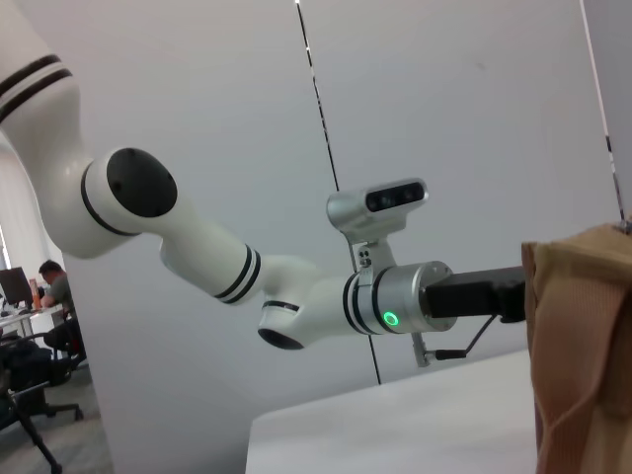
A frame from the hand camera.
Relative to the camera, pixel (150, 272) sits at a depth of 86.5cm.
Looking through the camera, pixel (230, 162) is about 88.3cm away.
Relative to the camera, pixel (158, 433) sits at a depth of 87.4cm.
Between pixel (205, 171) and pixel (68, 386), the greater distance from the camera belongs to pixel (68, 386).
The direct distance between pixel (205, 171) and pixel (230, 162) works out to 3.8cm.
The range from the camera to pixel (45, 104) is 45.9cm.
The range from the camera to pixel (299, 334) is 62.0cm.
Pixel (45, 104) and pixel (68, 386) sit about 512.4cm from each other.
